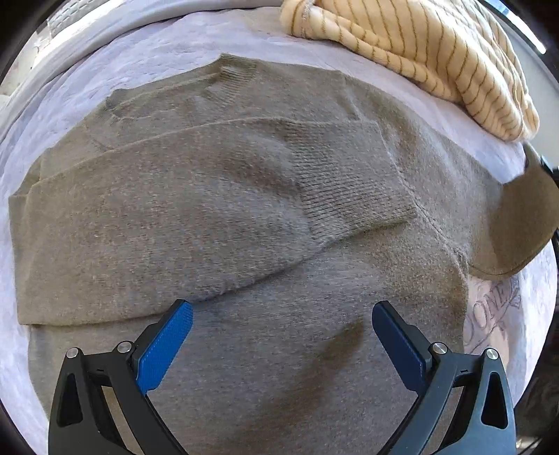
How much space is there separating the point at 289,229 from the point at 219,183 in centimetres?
5.1

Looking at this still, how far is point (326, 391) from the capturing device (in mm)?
99

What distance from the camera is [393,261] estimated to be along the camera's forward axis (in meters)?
0.129

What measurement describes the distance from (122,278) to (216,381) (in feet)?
0.267

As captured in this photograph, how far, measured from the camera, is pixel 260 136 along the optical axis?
136 millimetres

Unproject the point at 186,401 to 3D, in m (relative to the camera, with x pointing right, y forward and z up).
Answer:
(-0.054, 0.090, -0.096)

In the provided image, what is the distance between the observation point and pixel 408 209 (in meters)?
0.139

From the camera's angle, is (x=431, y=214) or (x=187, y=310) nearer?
(x=187, y=310)

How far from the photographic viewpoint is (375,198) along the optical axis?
0.136 meters

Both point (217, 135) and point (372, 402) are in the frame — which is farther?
point (217, 135)

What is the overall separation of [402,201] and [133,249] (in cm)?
18.4

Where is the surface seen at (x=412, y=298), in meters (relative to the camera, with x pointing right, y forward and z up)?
(0.089, 0.121, -0.041)

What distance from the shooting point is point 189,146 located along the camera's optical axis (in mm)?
128

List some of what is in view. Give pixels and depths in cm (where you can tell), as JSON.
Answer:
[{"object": "striped garment", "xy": [436, 52]}, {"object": "sweater", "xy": [244, 228], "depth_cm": 11.9}, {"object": "bedcover", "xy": [157, 56]}]

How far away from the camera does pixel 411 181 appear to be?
0.502 ft

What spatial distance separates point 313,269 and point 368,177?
76mm

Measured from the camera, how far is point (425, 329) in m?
0.114
